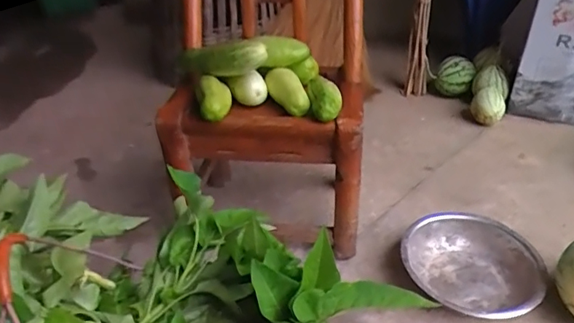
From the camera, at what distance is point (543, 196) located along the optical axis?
124.6 centimetres

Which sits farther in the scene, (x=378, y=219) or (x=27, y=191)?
(x=378, y=219)

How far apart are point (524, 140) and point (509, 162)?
0.563 feet

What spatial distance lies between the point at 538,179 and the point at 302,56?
748 millimetres

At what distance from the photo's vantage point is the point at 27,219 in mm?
701

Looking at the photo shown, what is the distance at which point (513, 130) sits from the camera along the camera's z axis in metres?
1.59

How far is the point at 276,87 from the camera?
0.99m

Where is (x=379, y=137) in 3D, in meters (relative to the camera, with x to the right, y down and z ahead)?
(0.292, -0.077, 1.548)

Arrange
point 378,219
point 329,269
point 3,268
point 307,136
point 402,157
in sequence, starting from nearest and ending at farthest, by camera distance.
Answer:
point 3,268 → point 329,269 → point 307,136 → point 378,219 → point 402,157

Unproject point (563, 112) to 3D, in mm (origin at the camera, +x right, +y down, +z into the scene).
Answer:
(903, -162, 1602)

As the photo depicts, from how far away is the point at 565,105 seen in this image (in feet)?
5.24

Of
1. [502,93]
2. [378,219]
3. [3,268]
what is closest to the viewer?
[3,268]

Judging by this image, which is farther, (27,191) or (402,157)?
(402,157)

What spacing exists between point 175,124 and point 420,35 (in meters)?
1.29

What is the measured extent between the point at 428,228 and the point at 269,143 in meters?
0.42

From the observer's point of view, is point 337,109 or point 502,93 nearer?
point 337,109

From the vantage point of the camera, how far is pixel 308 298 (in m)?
0.59

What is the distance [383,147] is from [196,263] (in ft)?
3.05

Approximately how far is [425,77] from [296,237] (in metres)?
1.10

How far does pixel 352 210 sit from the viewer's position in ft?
3.26

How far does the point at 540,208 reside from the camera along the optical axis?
1.20 m

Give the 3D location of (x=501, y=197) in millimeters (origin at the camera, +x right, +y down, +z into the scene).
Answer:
(537, 90, 1228)

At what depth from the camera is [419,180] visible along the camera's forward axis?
1.31 m
